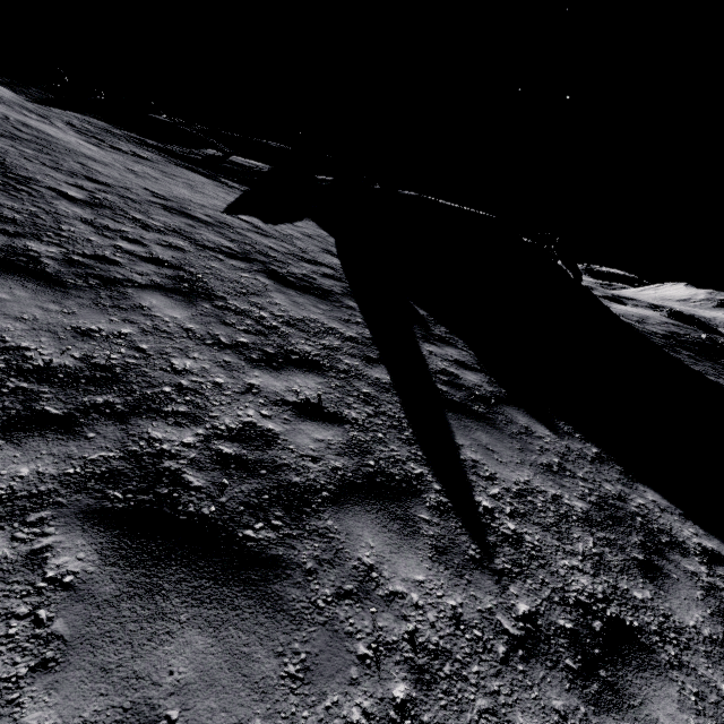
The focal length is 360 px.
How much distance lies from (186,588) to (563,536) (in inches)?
143

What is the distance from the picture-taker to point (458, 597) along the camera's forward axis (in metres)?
2.73

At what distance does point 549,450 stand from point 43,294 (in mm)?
6867

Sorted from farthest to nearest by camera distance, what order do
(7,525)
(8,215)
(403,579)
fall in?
1. (8,215)
2. (403,579)
3. (7,525)

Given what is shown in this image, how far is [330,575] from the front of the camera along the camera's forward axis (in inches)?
99.1

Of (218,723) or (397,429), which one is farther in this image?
(397,429)

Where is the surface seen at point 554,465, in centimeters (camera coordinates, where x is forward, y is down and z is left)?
(509, 146, -271)

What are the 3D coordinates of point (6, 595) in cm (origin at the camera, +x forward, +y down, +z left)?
(181, 117, 178)

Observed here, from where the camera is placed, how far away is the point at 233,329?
501 centimetres

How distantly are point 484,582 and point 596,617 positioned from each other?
1.06 meters

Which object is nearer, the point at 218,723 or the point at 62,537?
the point at 218,723

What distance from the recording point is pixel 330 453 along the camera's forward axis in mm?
3596

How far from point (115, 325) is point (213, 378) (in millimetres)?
1326

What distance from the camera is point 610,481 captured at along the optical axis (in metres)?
5.29

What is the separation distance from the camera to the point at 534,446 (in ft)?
17.6

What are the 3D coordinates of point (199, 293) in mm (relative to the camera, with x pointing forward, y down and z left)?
(5621, -1063, 2521)

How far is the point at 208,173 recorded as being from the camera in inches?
709

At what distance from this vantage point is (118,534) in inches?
88.3

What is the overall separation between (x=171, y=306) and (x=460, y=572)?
184 inches

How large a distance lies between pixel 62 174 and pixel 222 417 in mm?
9023

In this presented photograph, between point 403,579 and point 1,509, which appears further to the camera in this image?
point 403,579

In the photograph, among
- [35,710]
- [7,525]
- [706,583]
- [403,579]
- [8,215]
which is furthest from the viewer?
[8,215]

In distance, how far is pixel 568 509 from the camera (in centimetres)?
428
